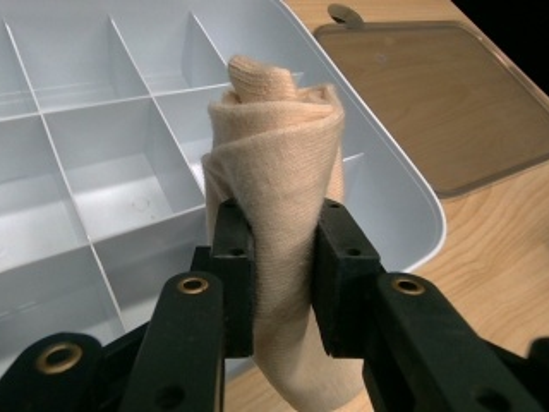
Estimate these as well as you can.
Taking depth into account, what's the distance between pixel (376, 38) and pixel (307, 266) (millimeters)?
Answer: Roughly 444 mm in a straight line.
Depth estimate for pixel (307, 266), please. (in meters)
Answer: Around 0.090 m.
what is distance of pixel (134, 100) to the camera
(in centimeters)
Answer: I'd say 21.0 cm.
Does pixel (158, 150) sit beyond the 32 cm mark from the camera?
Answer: no
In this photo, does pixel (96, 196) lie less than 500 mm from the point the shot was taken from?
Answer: yes
